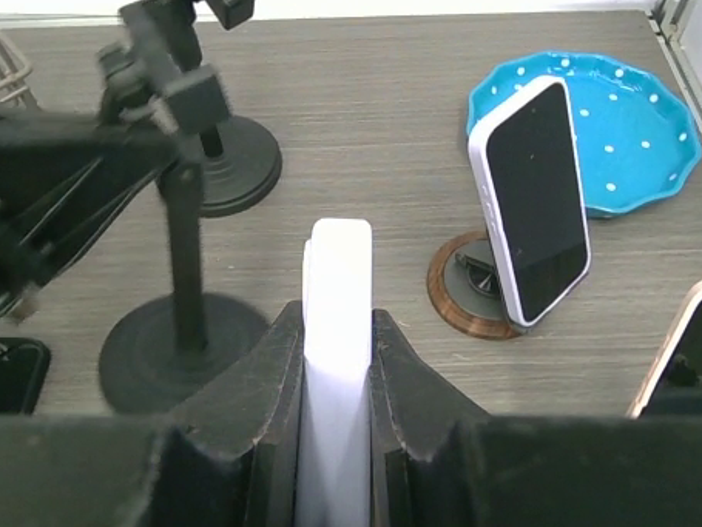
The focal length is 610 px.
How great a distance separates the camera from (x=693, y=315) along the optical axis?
9.99 inches

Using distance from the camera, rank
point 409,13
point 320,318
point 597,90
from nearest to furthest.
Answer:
point 320,318 → point 597,90 → point 409,13

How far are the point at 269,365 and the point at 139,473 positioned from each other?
6.4 cm

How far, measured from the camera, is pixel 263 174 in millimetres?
508

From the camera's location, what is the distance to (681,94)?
0.573 metres

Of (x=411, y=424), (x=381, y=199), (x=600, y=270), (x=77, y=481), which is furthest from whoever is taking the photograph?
(x=381, y=199)

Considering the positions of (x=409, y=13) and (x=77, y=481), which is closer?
(x=77, y=481)

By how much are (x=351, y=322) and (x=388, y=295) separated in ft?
1.145

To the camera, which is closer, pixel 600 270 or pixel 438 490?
pixel 438 490

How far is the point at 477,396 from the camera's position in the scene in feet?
1.351

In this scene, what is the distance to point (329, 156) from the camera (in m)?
0.538

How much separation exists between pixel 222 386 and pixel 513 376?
1.170ft

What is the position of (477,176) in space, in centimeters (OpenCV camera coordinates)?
(6.8, -4.7, 32.6)

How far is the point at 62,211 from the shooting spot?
9.71 inches

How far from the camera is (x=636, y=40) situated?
61.9 centimetres

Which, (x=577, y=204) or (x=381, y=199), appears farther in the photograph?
(x=381, y=199)

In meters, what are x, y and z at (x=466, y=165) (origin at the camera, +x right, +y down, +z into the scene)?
(0.101, -0.086, 0.528)

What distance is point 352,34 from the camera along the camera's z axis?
2.085 feet

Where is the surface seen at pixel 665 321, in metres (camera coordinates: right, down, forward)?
(0.229, 0.042, 0.439)

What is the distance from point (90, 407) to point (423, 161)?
330 mm

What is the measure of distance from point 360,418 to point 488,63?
1.850ft

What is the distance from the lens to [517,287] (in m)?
0.370

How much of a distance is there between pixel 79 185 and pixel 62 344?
237 millimetres
